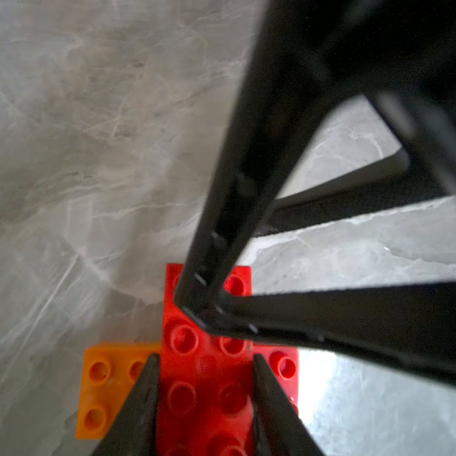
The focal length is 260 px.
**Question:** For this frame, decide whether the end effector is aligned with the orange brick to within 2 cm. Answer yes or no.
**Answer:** No

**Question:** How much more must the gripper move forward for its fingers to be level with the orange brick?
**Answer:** 1.0 cm

